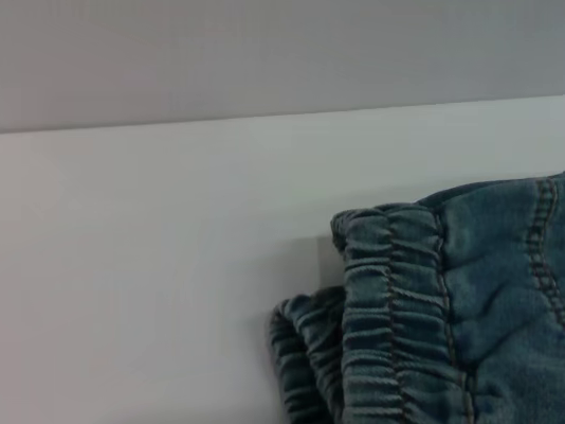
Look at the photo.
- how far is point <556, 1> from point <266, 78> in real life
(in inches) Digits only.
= 6.6
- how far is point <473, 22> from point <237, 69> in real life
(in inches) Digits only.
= 5.2
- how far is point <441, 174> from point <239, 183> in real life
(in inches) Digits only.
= 4.2
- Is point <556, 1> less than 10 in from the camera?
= Nope
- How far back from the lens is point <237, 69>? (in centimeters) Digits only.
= 33.4
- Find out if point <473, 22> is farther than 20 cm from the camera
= Yep
